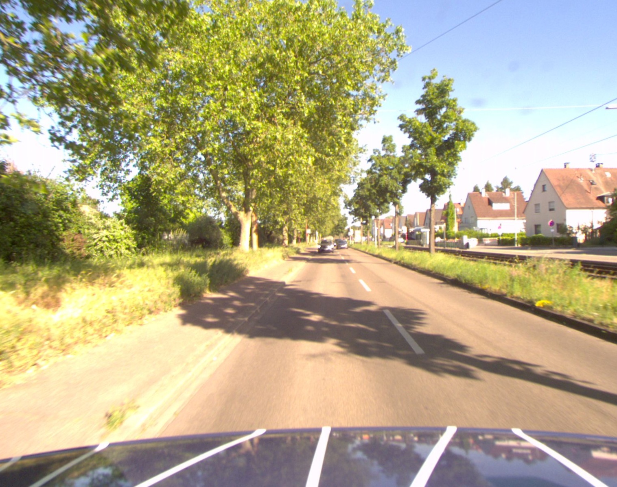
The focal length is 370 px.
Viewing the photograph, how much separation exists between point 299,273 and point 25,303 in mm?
12971

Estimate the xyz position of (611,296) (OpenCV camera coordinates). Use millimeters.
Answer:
(6163, 1070, 7186)

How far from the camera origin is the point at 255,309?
8.88 metres

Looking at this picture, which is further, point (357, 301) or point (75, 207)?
point (75, 207)

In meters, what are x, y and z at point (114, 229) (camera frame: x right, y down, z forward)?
(-9.48, -0.72, 18.84)

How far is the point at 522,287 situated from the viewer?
863 centimetres

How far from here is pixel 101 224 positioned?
1889 centimetres

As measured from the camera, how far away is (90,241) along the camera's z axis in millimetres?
17205

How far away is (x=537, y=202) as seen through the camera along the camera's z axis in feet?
174

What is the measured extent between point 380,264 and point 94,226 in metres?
14.5

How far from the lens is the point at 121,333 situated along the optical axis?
6.14 meters

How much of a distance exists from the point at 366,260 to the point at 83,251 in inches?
615

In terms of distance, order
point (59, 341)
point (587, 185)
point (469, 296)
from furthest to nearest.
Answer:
point (587, 185) → point (469, 296) → point (59, 341)

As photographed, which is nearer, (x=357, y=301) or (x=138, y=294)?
(x=138, y=294)

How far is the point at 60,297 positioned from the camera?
6.22 metres

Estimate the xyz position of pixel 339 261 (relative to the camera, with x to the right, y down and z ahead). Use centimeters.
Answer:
(217, 121, 2491)

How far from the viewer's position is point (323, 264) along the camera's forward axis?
77.7 feet

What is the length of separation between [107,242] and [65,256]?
10.1ft

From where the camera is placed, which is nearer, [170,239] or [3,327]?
[3,327]

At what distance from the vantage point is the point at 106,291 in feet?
23.7

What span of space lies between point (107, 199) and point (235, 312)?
14.5 meters

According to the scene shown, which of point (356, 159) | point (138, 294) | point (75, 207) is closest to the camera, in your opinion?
point (138, 294)

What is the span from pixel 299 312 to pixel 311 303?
3.94 feet
